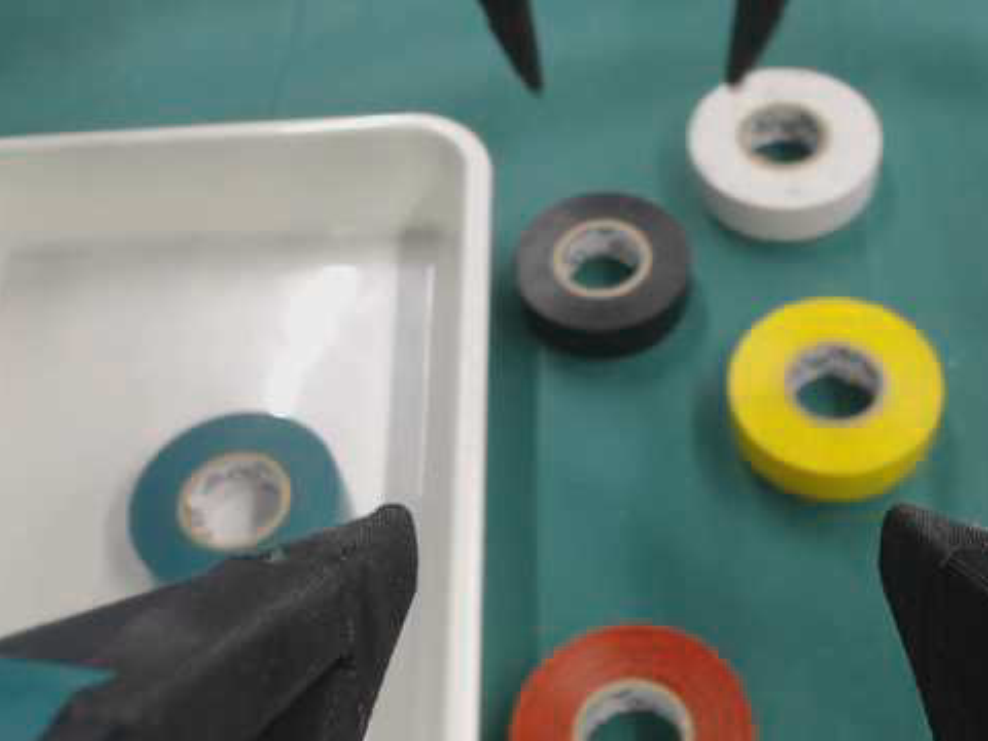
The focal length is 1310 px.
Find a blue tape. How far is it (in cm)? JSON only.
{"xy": [169, 546], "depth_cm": 43.7}
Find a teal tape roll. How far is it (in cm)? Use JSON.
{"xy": [243, 484], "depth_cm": 46.2}
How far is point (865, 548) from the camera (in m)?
0.451
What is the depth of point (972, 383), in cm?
48.5
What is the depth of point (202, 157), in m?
0.505
